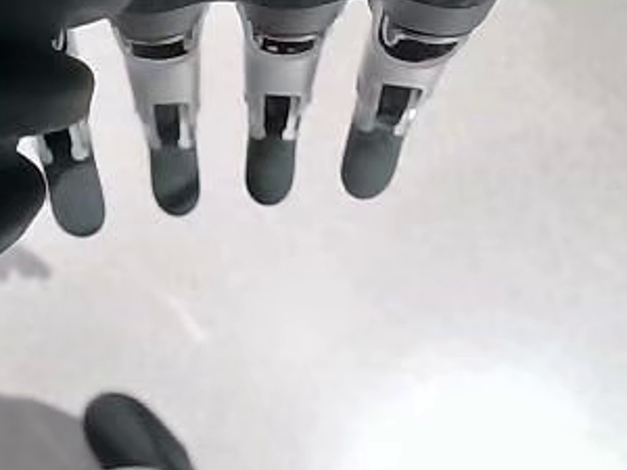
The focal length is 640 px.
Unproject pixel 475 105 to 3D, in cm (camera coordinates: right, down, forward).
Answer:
(15.5, -12.3, 66.9)

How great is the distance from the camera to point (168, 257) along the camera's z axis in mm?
626

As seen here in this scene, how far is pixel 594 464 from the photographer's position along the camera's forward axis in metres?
0.603

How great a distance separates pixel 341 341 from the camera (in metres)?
0.617

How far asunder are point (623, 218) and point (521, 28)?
0.210 metres

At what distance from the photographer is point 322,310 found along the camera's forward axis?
0.623m

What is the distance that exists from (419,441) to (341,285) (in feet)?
0.535

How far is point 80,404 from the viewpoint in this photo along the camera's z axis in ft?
1.946

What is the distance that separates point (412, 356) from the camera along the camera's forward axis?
617 mm

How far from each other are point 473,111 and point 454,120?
2.0 centimetres

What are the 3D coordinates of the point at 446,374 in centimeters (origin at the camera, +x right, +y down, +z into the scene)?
(12.3, 13.4, 61.4)

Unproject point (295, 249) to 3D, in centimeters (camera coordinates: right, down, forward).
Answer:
(-1.9, 1.7, 63.4)

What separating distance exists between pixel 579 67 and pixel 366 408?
39.0 centimetres

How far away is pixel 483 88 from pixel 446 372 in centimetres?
28.1

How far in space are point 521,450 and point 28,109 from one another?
0.617 meters

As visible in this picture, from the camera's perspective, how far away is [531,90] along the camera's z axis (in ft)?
2.211

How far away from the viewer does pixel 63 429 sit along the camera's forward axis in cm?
58.7

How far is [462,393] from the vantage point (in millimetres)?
611
